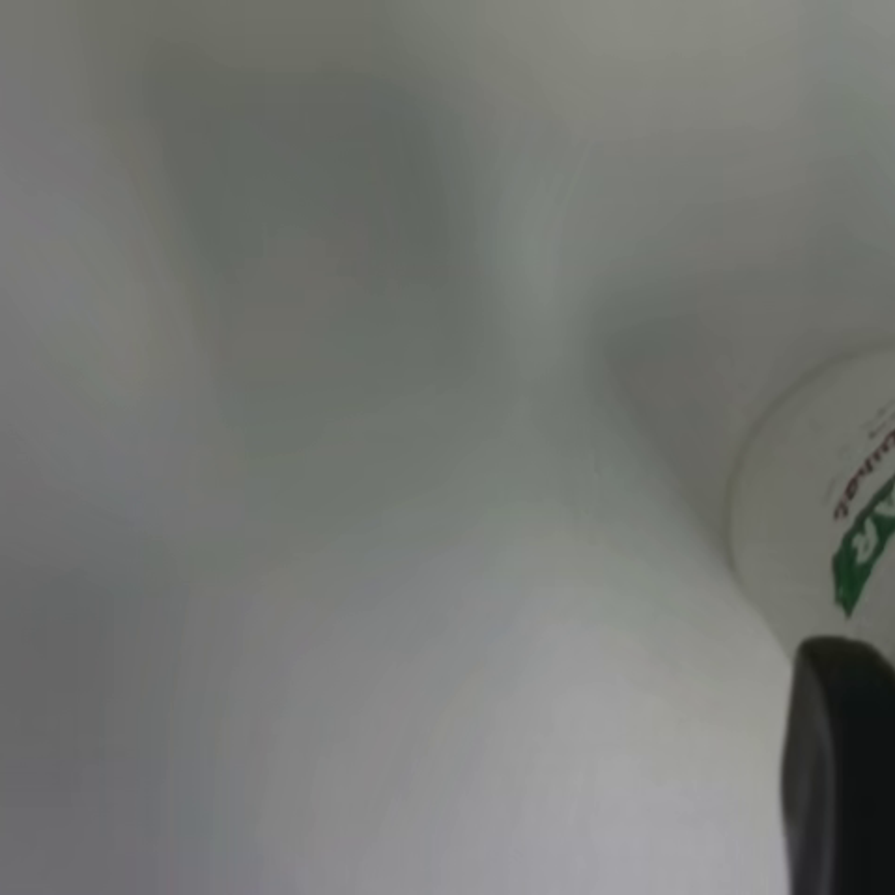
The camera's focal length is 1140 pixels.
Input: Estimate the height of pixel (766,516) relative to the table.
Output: 2.4 centimeters
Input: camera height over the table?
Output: 20.0 centimeters
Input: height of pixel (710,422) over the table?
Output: 0.0 centimeters
